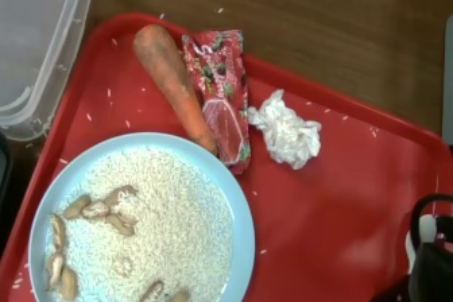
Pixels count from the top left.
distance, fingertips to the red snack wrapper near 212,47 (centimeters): 31.9
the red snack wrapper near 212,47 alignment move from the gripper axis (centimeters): right by 0.8, down by 5.1
